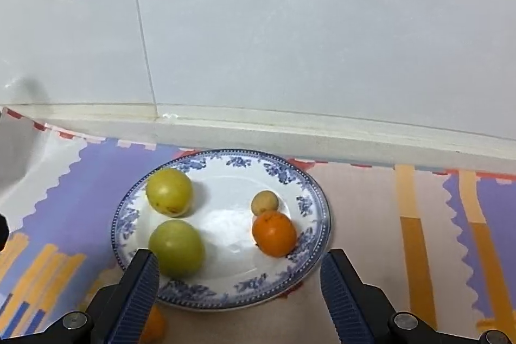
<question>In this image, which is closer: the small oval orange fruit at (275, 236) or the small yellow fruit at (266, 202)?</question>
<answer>small oval orange fruit</answer>
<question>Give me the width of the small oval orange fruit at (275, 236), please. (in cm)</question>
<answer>3.6</answer>
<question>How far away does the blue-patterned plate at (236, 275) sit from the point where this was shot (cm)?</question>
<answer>27.8</answer>
